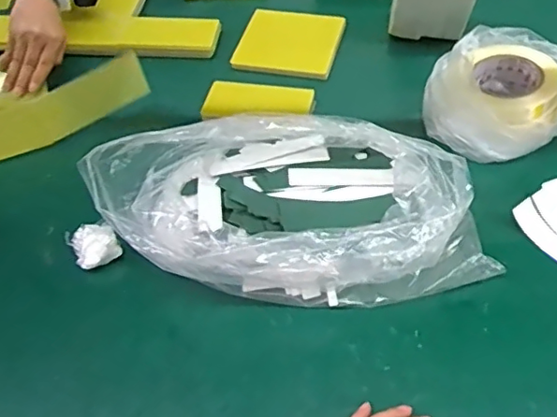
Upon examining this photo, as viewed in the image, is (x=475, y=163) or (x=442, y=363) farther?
(x=475, y=163)

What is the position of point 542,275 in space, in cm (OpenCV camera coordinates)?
(26.9, 6.8, 57.4)

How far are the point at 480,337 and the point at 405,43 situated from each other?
0.483 metres

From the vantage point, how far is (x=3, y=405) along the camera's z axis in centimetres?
54.2

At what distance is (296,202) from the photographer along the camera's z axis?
0.615m

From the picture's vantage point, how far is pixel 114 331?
1.911ft

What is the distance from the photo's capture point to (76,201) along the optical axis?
681mm

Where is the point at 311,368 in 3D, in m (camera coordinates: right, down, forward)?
(0.031, 0.153, 0.544)

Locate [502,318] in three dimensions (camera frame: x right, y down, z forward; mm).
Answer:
(221, 109, 556)

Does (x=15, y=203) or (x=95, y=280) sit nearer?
(x=95, y=280)

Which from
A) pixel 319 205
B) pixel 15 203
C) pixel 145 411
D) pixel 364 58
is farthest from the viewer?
pixel 364 58

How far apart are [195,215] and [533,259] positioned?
0.357 m

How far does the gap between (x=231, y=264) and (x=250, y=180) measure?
0.419 feet

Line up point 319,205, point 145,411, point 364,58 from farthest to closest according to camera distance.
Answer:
point 364,58 → point 319,205 → point 145,411

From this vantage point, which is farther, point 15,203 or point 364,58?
point 364,58

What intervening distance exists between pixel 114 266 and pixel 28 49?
1.183 feet

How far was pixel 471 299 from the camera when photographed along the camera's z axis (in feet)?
1.867

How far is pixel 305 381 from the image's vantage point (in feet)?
1.760

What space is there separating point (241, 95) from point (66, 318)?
14.41 inches

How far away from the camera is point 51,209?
0.684 m

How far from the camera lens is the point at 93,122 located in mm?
763

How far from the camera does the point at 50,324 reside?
1.975 feet

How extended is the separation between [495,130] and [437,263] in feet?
0.615
